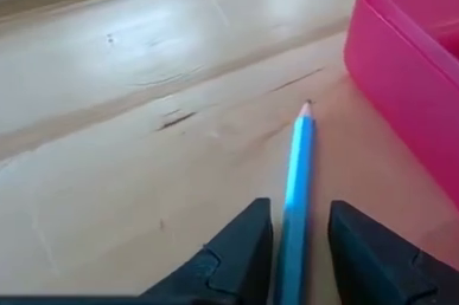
(1) How far does the hand need to go straight ahead to be even with the blue pencil near (297, 177) in inches?
Solution: 0.4
(2) Using the camera on my hand, how far up or down is the blue pencil near (297, 177) from where I point in inches? Positive means down.
Solution: -0.4
